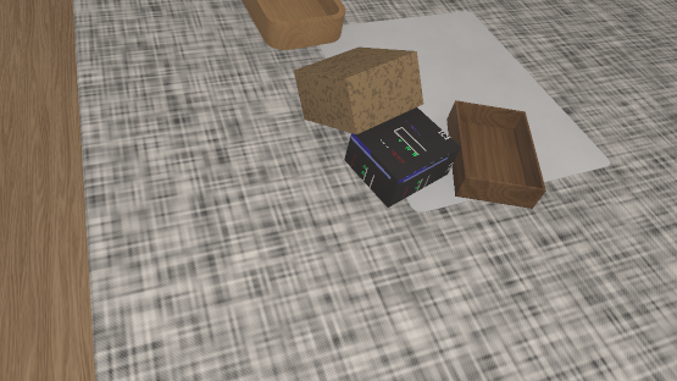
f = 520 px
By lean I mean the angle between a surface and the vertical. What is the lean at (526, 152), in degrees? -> approximately 1°
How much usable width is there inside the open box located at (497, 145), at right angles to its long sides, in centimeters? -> approximately 6.4 cm
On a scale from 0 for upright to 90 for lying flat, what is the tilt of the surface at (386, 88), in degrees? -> approximately 32°
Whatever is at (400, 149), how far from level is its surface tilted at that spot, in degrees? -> approximately 0°
